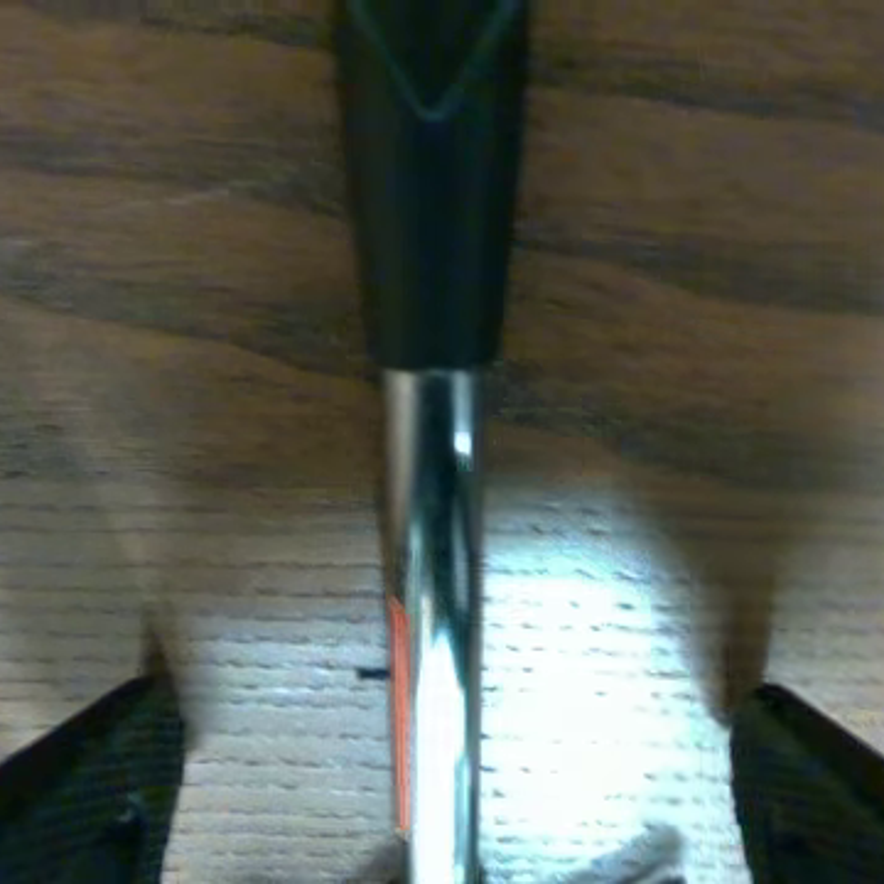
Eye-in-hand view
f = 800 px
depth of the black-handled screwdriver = 6 centimetres
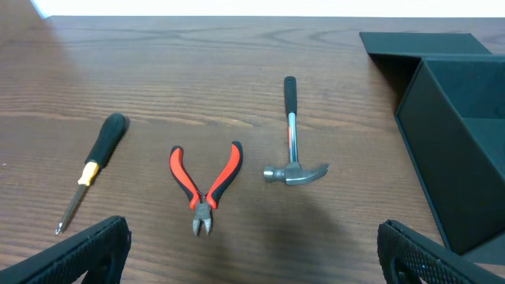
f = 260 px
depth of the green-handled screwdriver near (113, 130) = 30 centimetres
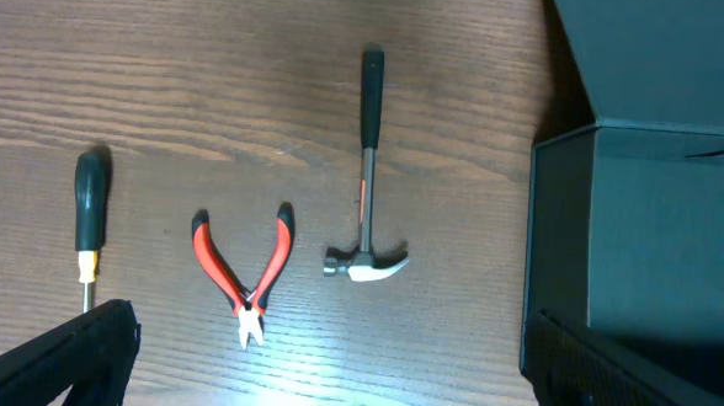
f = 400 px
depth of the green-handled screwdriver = 30 centimetres
